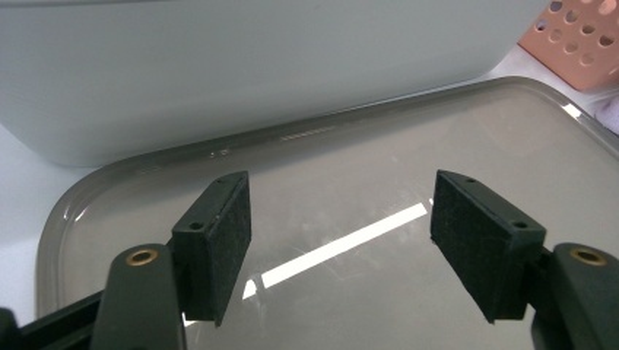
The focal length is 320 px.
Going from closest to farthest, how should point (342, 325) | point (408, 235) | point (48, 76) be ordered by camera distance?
point (48, 76)
point (342, 325)
point (408, 235)

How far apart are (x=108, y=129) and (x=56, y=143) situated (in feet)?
0.069

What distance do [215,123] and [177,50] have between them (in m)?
0.042

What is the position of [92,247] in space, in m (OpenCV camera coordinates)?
(-0.082, 0.027, 0.119)

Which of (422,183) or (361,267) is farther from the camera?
(422,183)

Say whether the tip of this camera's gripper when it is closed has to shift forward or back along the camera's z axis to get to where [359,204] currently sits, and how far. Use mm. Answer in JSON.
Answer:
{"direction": "forward", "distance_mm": 37}

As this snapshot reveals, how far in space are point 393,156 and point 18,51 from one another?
0.154m

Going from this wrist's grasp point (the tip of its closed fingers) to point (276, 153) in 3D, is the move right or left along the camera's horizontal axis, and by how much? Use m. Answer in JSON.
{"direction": "left", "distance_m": 0.026}

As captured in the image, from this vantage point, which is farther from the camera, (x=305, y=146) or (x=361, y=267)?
(x=305, y=146)

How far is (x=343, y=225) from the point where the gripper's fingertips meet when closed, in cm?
3.3

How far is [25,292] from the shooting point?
10.6 centimetres

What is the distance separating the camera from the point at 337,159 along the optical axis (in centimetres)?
16.4

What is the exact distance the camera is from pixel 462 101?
21.0 centimetres

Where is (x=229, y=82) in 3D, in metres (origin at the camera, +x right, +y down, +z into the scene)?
(-0.032, -0.038, 0.128)

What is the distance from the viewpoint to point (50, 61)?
9.3 cm

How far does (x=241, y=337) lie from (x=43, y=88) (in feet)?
0.342

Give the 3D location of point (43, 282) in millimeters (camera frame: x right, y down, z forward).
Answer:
(-92, 37, 108)

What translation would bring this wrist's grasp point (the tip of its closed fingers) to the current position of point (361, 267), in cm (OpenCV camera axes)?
(1.2, 3.1, 1.9)

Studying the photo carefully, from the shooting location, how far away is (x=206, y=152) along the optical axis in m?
0.151

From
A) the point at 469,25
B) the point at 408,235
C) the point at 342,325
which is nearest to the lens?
the point at 342,325

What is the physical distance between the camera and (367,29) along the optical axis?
0.137 meters

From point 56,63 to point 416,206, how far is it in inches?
5.93

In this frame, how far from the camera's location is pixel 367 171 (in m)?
0.163

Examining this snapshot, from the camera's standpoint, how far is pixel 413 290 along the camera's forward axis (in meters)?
0.130

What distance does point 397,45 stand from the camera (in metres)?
0.156

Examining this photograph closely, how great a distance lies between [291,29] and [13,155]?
5.11 inches
